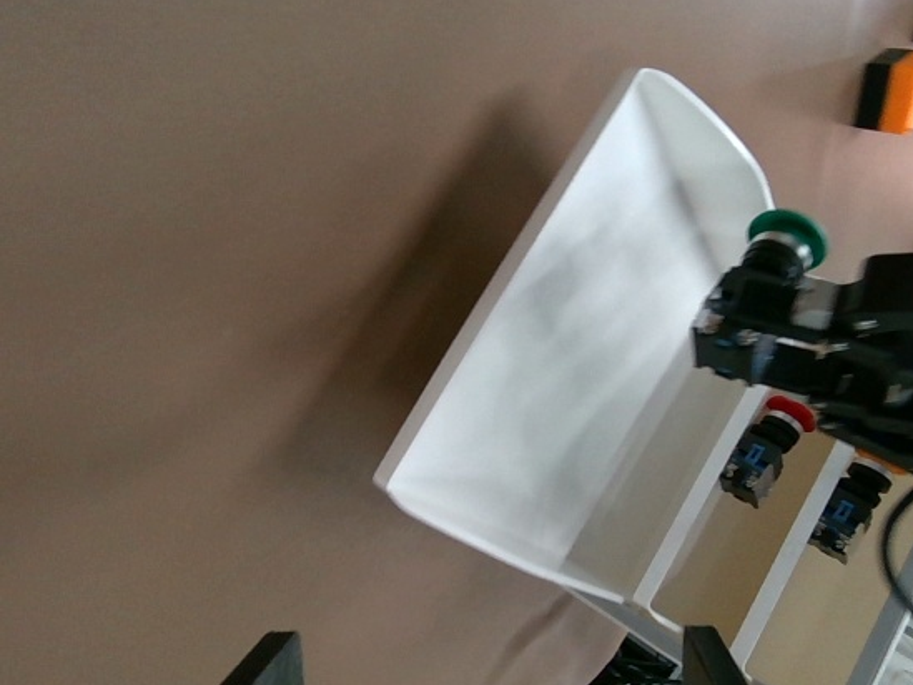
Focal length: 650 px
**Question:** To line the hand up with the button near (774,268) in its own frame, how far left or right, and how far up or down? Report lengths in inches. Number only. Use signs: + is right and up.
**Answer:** (+5.0, +4.5)

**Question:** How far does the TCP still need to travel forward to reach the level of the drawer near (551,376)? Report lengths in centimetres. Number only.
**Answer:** 23.3

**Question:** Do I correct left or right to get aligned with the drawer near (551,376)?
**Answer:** right

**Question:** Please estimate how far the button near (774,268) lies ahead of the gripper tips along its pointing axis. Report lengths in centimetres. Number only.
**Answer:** 16.3

